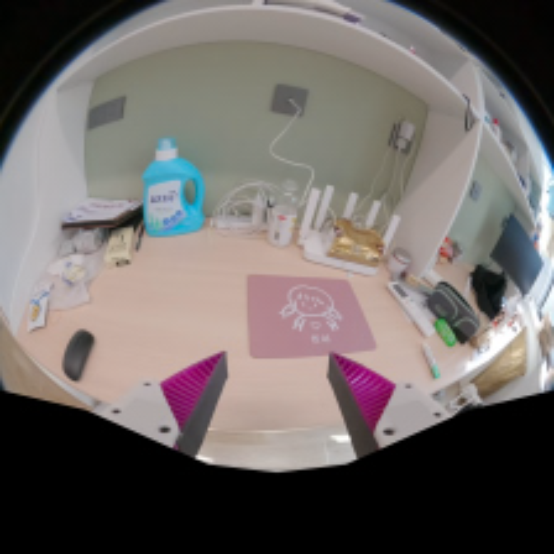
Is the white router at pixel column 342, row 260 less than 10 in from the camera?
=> No
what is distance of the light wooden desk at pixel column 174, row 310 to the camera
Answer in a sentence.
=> I'd say 15.1 in.
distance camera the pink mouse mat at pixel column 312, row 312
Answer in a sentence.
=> I'd say 17.6 in.
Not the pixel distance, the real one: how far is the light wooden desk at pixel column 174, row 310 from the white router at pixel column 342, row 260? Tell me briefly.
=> About 16.9 in.
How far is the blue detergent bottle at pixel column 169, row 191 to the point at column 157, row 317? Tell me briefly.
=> Roughly 12.6 in in a straight line.
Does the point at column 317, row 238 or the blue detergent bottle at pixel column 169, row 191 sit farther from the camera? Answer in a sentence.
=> The point at column 317, row 238 is the farther one.
